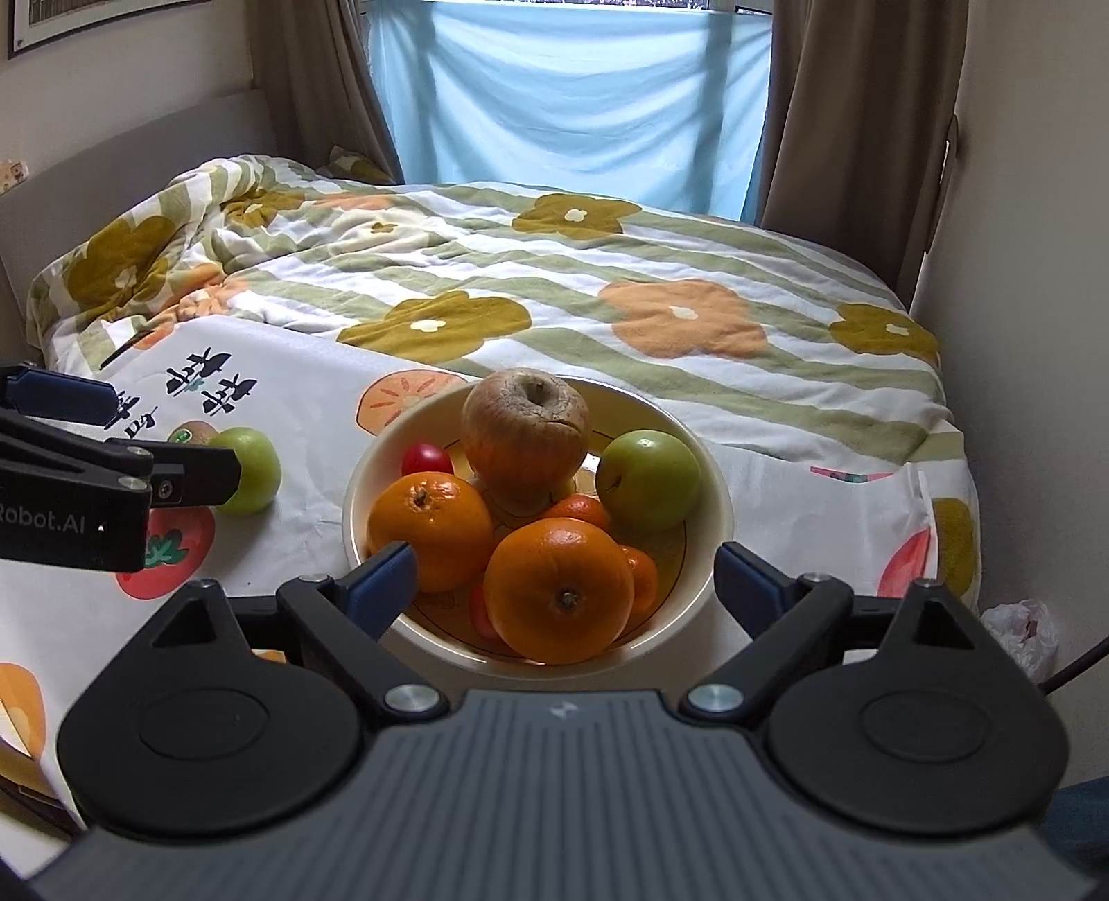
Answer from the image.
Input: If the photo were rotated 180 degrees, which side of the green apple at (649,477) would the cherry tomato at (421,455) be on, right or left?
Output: right
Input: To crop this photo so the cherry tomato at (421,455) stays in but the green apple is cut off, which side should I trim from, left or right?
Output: right
